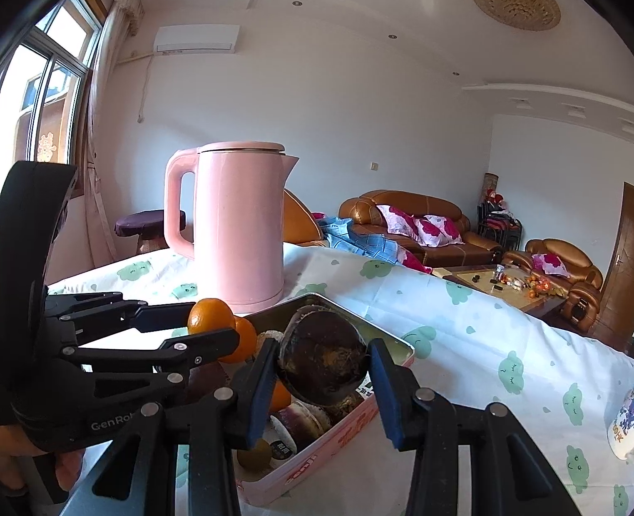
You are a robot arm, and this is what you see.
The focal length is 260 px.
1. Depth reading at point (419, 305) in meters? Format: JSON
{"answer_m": 0.34}
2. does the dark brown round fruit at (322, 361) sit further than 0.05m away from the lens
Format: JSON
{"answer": true}
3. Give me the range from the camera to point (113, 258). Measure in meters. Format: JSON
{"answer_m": 1.79}
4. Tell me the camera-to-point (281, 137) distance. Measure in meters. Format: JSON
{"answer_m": 2.31}
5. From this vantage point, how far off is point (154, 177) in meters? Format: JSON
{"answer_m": 1.93}
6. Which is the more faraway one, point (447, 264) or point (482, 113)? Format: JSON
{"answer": "point (482, 113)"}
